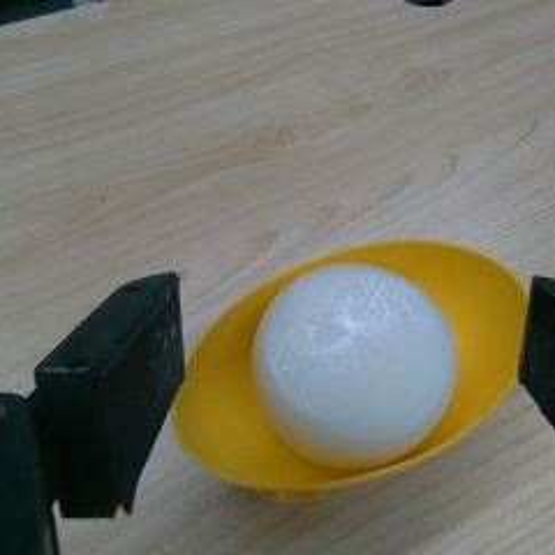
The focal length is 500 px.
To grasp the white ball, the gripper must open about sixty-three millimetres.
